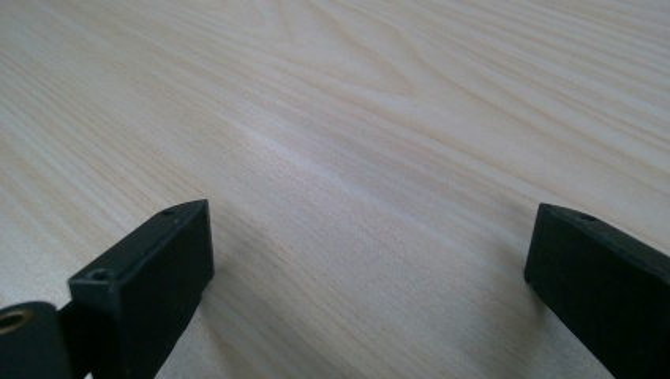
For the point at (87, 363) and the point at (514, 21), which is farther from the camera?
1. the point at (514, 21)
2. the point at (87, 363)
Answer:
1
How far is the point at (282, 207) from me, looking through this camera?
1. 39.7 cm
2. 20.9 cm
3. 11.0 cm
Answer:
3
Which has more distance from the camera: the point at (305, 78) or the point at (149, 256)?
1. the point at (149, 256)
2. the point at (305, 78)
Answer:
2
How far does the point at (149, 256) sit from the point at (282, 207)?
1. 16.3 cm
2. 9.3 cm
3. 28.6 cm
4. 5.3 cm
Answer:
4
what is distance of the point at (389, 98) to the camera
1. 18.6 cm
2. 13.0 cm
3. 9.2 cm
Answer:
2
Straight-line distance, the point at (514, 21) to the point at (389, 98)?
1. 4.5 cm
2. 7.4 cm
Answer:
2
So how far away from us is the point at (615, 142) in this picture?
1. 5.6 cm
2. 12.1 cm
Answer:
2
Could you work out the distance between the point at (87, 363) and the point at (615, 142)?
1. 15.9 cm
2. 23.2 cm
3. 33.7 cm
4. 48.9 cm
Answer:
1
